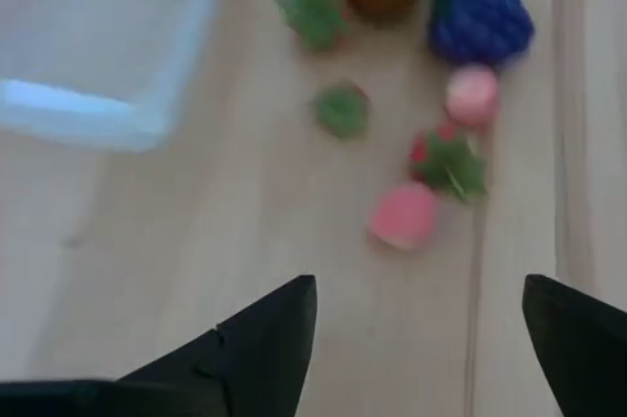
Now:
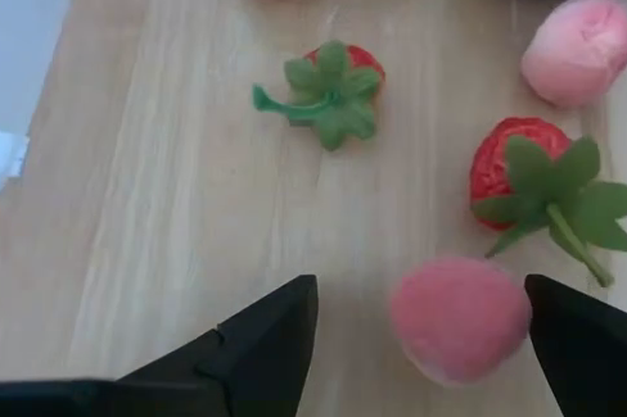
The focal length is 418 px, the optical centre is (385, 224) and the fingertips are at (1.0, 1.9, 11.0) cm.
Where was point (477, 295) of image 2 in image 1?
[414, 204]
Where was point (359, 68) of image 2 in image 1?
[355, 96]
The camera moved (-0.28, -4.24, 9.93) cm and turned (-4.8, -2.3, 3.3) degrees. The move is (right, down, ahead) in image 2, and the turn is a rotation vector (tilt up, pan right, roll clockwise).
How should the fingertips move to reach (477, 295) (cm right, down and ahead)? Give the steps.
In image 1: (414, 204)
Lens distortion: small
Corrected for the turn = (414, 204) rotated by (4.8, 2.3, -3.3) degrees = (429, 166)
Parallax in y = 166 - 295 = -129 px
Pixels from centre = 166 - 224 = -58 px
Depth = (focal length * move down - pixels from centre * move ahead) / parallax = (418 * (-4.24) - (-58) * 9.93) / (-129) = (-1772.32 - (-575.94)) / (-129) = -1196.38 / (-129) = 9.3 cm
Right of the camera = (x - centre x) * depth / focal length = (477 - 385) * 9.3 / 418 = 2.0 cm
Down from the camera = (y - centre y) * depth / focal length = (295 - 224) * 9.3 / 418 = 1.6 cm
Offset = (right, down, depth) - fingertips = (2.0, 1.6, 9.3) - (1.0, 1.9, 11.0) = (1.0, -0.3, -1.7) cm
Between the fingers? yes
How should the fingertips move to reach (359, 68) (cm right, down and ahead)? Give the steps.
In image 1: (355, 96)
Lens distortion: small
Corrected for the turn = (355, 96) rotated by (4.8, 2.3, -3.3) degrees = (363, 59)
Parallax in y = 59 - 68 = -9 px, too small to triangulate
Estimated depth: about 10.9 cm
Right of the camera = (x - centre x) * depth / focal length = (359 - 385) * 10.9 / 418 = -0.7 cm
Down from the camera = (y - centre y) * depth / focal length = (68 - 224) * 10.9 / 418 = -4.1 cm
Offset = (right, down, depth) - fingertips = (-0.7, -4.1, 10.9) - (1.0, 1.9, 11.0) = (-1.7, -6.0, -0.1) cm
Between the fingers? no
